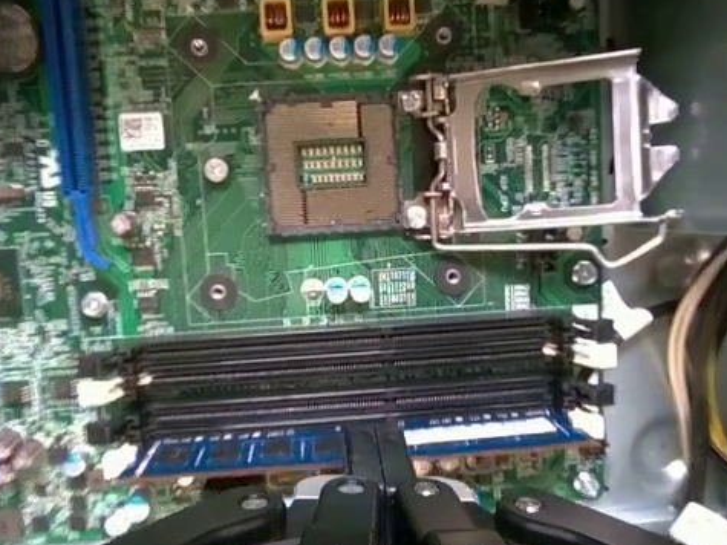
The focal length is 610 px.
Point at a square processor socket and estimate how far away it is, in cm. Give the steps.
Location: (332, 175)
Endpoints: (327, 98), (334, 231)
Span in pixels = √((334 − 327)² + (231 − 98)²) = 133 px
True span ≈ 4.1 cm
Distance = focal length × true span ÷ span in pixels = 610 × 4.1 ÷ 133 = 18.8 cm
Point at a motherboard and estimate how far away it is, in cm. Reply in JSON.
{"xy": [166, 170], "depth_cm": 18.8}
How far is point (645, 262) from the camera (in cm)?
20.8
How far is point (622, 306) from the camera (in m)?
0.205
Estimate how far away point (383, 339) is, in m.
0.192
